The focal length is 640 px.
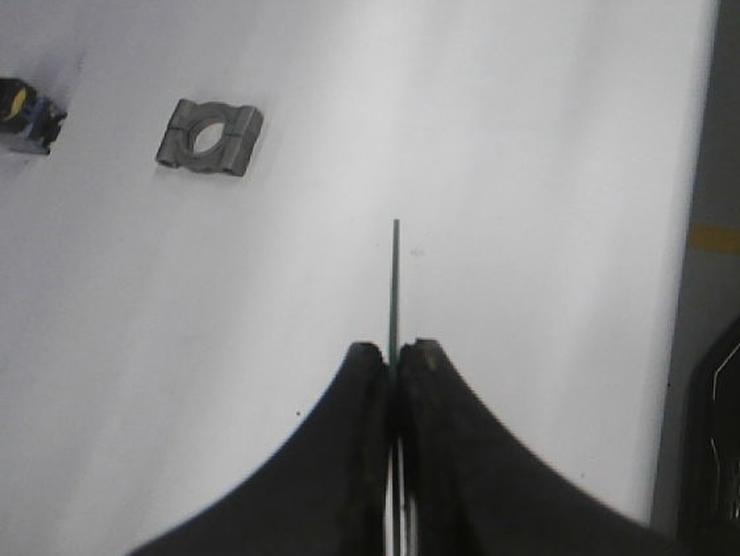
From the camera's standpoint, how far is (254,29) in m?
0.379

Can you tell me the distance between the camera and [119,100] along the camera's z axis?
0.394 metres

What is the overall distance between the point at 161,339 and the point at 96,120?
0.506ft

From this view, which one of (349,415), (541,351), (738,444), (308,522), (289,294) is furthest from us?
(738,444)

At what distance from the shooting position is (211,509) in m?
0.069

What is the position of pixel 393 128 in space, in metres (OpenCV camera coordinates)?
(0.012, -0.077, 0.326)

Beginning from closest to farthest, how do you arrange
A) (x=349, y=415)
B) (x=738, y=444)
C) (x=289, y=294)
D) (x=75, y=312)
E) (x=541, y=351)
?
(x=349, y=415) → (x=541, y=351) → (x=289, y=294) → (x=75, y=312) → (x=738, y=444)

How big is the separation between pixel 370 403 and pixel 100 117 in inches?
13.97

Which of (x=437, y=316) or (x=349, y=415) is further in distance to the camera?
(x=437, y=316)

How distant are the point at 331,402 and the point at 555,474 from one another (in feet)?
0.119

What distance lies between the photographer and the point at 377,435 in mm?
93

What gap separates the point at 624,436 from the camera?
0.813ft

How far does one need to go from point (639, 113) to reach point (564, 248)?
0.238 ft

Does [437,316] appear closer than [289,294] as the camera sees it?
Yes

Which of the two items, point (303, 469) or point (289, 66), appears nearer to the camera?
point (303, 469)

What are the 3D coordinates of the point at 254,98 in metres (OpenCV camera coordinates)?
(-0.065, -0.101, 0.362)

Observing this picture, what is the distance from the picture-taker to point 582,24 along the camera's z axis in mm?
311

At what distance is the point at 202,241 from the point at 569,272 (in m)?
0.186

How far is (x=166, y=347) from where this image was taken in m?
0.326

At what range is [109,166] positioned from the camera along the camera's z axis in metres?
0.378

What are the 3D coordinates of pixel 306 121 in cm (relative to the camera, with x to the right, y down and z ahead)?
(-3.4, -8.4, 34.5)

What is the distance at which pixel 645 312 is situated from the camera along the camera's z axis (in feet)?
0.851

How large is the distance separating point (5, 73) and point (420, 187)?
0.309 metres
